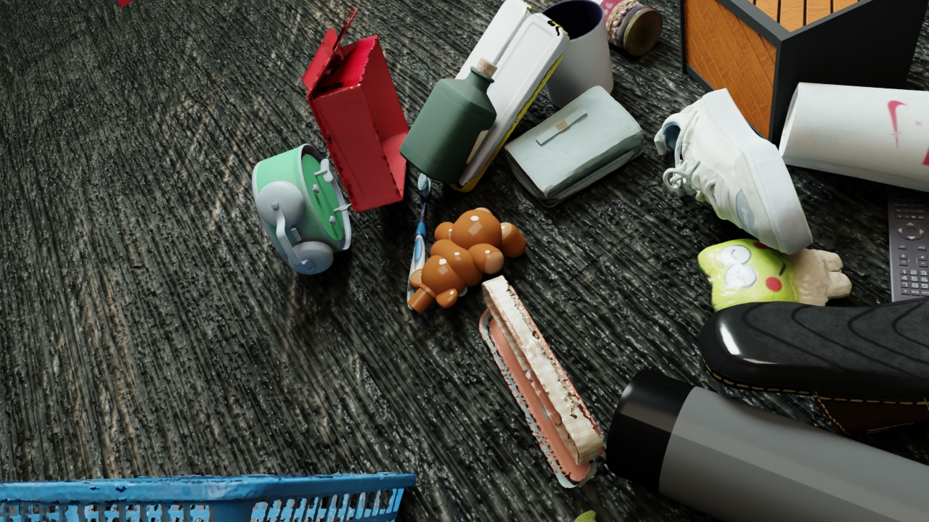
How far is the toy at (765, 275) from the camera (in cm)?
55.8
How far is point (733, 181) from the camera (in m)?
0.557
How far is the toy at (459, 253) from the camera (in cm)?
66.4
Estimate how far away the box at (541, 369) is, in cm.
55.6
